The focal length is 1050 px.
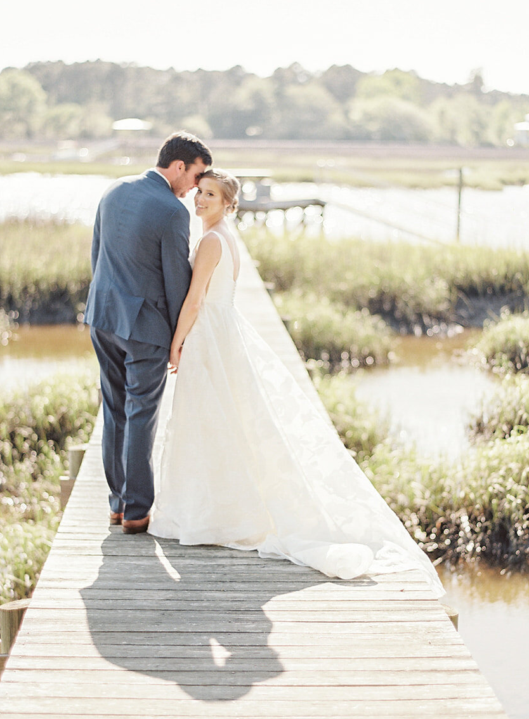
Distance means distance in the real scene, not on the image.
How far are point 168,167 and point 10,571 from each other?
8.50ft

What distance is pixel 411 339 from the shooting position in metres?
14.4

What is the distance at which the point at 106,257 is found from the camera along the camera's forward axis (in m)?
4.35

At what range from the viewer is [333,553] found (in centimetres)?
413

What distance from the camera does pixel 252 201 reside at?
21.0 metres

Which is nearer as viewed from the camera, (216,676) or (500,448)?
(216,676)

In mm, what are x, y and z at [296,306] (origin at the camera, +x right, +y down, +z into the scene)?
(386, -642, 12680)

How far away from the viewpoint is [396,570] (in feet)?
13.6

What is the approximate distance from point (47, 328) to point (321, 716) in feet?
40.5

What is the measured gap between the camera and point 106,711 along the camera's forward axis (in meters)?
2.98

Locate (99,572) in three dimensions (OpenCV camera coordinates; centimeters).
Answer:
(-64, 83, 408)

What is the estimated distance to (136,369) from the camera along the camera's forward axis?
4.42 metres

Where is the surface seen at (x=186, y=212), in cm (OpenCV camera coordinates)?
(-32, -60, 428)

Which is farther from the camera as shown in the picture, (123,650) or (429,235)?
(429,235)

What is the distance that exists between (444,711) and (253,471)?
1.65 m

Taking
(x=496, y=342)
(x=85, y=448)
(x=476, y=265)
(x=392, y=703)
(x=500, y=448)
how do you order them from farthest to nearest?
(x=476, y=265)
(x=496, y=342)
(x=500, y=448)
(x=85, y=448)
(x=392, y=703)

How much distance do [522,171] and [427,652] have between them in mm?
61284

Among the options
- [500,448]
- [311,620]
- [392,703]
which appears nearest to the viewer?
[392,703]

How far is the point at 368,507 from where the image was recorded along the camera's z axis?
4520 millimetres

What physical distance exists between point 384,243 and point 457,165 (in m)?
50.2

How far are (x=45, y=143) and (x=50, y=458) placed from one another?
75.4m

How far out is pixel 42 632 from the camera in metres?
3.49

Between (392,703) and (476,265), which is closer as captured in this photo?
(392,703)
